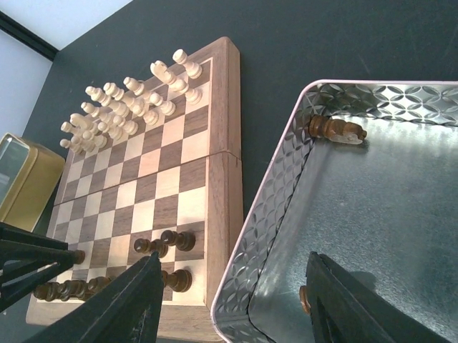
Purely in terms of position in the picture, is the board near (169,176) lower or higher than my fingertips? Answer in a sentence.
The board near (169,176) is higher in the picture.
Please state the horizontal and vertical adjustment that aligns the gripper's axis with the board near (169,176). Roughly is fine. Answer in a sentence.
Move the gripper 60 mm to the left and 49 mm down.
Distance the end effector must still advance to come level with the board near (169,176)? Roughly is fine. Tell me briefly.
It's 167 mm.
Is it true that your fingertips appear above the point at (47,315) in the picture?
Yes.
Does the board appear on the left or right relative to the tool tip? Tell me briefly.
Looks like left.
